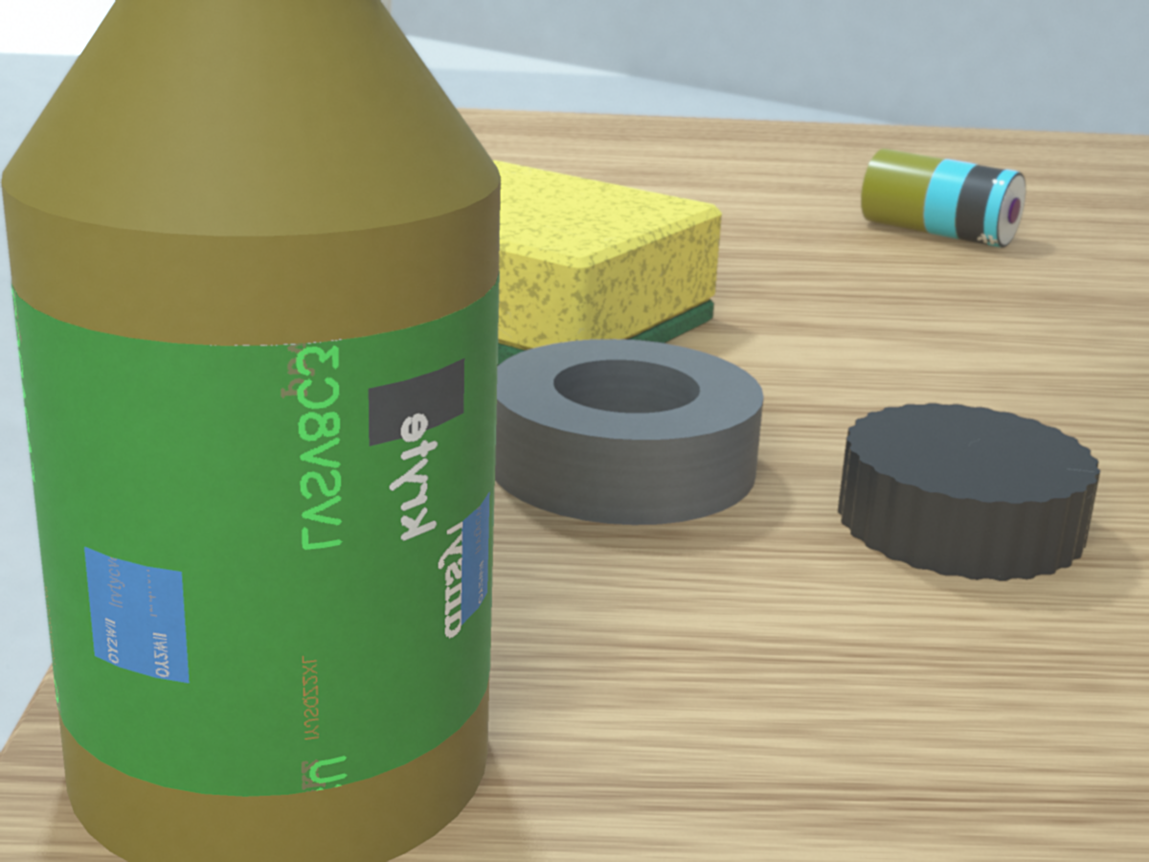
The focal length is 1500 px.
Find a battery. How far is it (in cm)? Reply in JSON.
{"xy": [943, 197], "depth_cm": 50.8}
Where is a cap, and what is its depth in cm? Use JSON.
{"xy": [967, 490], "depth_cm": 28.9}
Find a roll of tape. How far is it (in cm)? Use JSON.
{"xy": [626, 449], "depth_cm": 30.0}
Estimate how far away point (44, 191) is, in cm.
17.4
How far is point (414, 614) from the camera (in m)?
0.196
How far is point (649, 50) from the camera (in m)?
4.642
